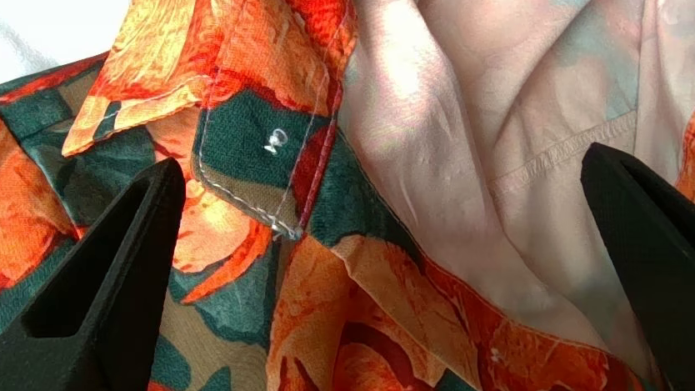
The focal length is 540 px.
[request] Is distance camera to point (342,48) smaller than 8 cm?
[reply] no
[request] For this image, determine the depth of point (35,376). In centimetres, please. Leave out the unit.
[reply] 7.1
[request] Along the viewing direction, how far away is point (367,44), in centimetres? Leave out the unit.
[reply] 15.6
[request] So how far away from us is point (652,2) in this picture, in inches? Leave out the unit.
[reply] 9.2
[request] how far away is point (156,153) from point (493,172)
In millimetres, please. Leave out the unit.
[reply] 115
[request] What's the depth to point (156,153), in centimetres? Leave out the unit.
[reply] 16.3
